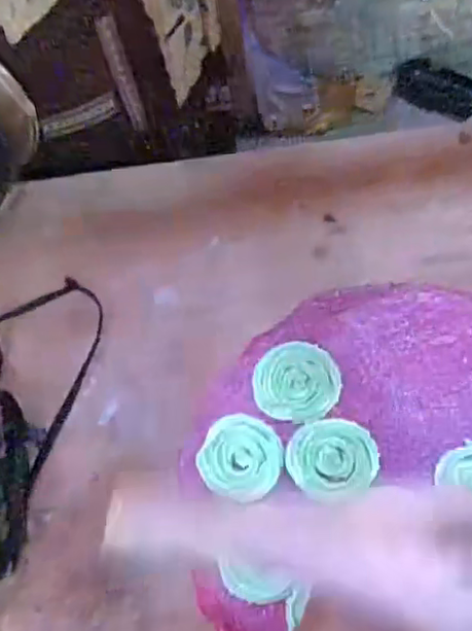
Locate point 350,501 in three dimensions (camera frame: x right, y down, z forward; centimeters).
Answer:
(9.5, 15.6, 51.6)

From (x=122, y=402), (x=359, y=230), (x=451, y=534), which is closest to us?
(x=451, y=534)

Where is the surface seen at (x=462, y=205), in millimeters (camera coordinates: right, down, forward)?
(246, -118, 692)

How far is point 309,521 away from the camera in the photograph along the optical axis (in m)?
0.52

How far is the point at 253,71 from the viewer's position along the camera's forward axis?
0.83 metres

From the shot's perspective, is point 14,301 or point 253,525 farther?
point 14,301

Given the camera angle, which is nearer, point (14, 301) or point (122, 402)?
point (122, 402)

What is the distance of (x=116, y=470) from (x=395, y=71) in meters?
0.64

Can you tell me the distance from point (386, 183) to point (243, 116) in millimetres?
238

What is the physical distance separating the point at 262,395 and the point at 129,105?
14.19 inches

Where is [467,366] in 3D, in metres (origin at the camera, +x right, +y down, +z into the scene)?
(0.208, 0.047, 0.558)

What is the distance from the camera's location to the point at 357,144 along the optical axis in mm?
710

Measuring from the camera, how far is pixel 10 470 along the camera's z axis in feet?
1.84

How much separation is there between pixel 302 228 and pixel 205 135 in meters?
0.18

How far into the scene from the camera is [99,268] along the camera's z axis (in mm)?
687

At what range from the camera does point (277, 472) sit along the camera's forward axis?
0.54 metres

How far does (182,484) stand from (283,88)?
545 mm

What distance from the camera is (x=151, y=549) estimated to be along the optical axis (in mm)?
519

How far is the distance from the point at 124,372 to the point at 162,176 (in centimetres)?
20.1

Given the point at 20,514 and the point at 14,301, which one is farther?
the point at 14,301

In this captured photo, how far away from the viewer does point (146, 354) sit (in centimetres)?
63.1

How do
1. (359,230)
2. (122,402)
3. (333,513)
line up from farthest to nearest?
1. (359,230)
2. (122,402)
3. (333,513)

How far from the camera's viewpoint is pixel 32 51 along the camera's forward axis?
68.1 cm
